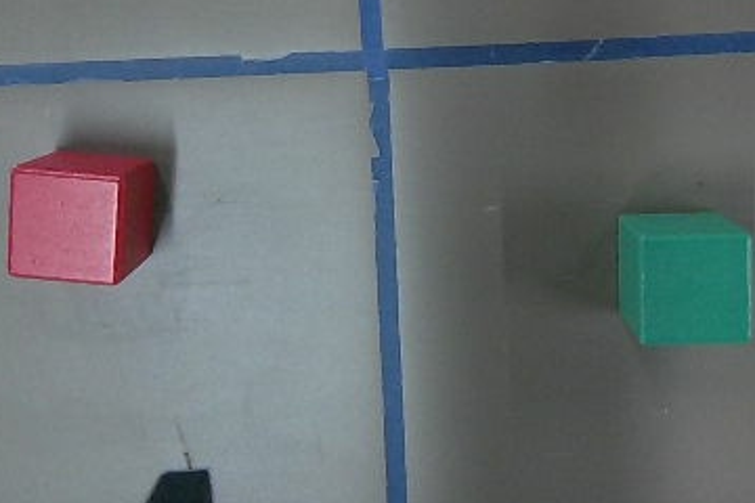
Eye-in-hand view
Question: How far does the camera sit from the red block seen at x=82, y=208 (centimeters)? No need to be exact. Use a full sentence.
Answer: The depth of the red block seen at x=82, y=208 is 42 cm.

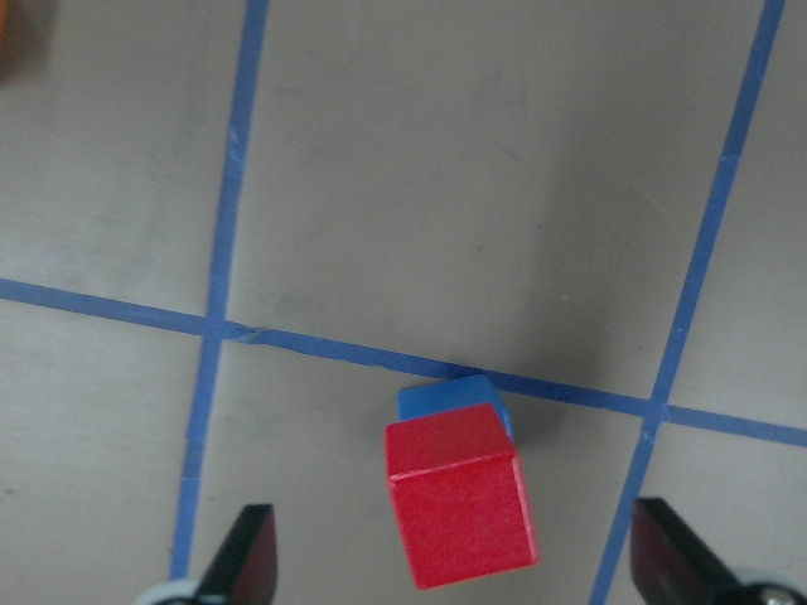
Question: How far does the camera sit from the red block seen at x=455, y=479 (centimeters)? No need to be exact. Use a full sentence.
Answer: The depth of the red block seen at x=455, y=479 is 20 cm.

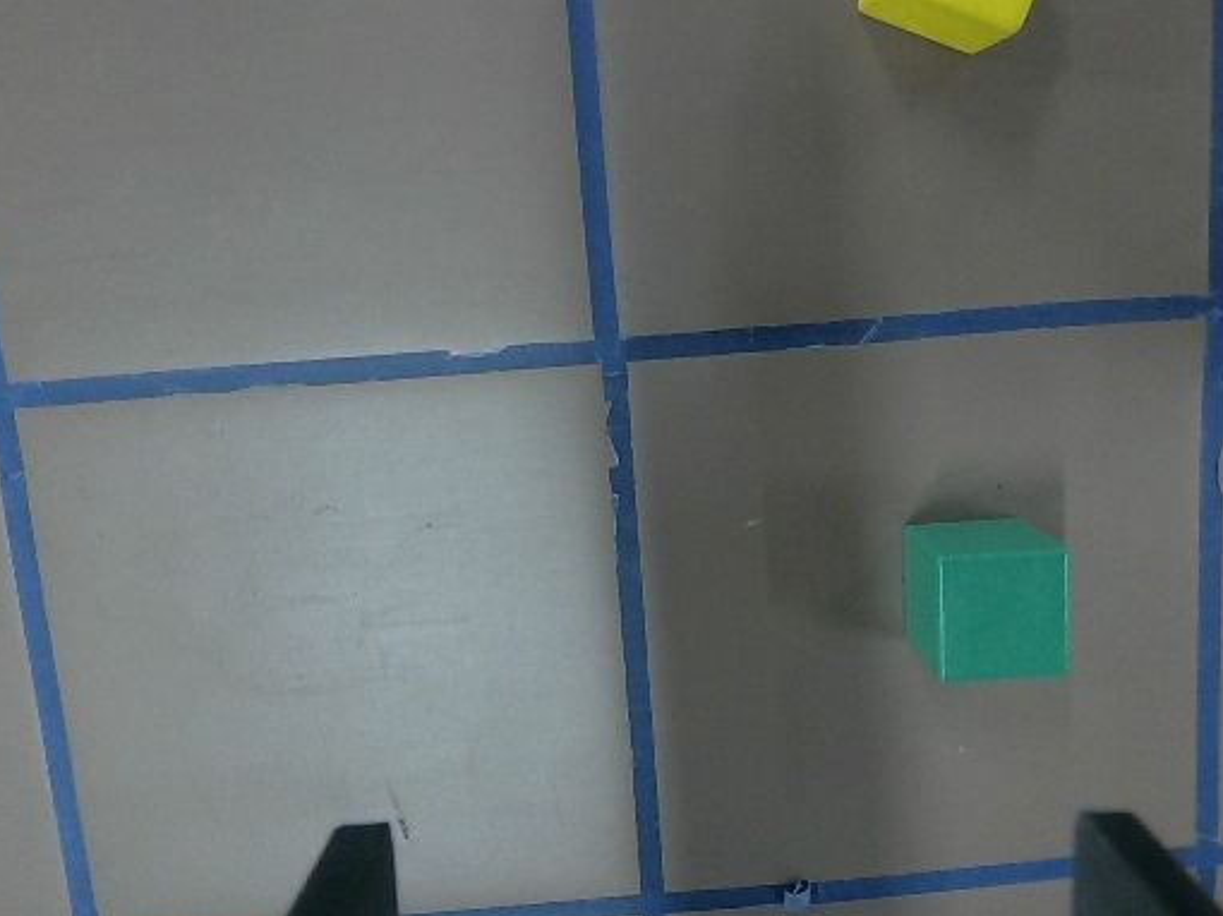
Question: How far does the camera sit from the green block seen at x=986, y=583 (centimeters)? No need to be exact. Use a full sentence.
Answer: The depth of the green block seen at x=986, y=583 is 41 cm.

